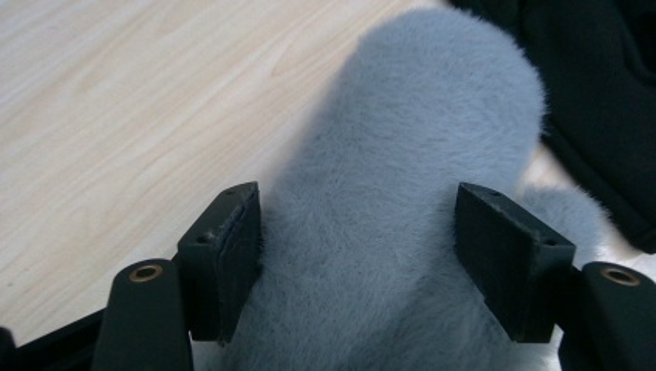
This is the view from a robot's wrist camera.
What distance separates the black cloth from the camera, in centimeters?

~13.4 cm.

